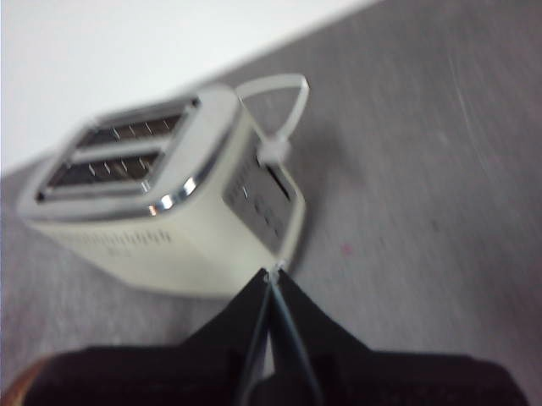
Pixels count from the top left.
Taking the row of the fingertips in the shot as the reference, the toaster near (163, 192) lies above it.
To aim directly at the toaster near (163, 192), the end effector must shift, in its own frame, down.
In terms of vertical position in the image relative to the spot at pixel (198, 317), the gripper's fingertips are further up.
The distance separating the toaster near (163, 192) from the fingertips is 177 millimeters.
